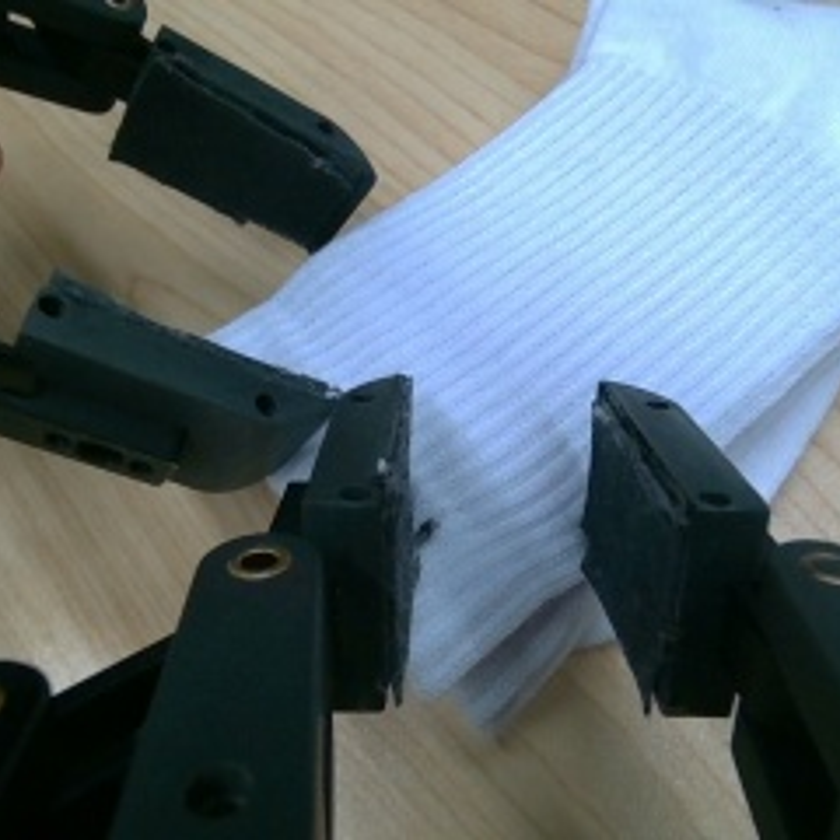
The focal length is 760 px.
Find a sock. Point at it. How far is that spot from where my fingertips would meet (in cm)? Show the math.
Where the fingertips would meet: pixel (500, 464), depth ≈ 11.2 cm
Sock: pixel (792, 169), depth ≈ 12.7 cm
Forward = object depth - fingertip depth = 12.7 - 11.2 = 1.5 cm
Right of the fingertips ≈ 5.0 cm
Down from the fingertips ≈ -4.9 cm
Straight-line distance = √(forward² + right² + down²) = √(1.5² + 5.0² + (-4.9)²) = 7.2 cm
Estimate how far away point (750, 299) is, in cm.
12.1
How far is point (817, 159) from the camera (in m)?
0.127
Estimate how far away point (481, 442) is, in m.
0.101
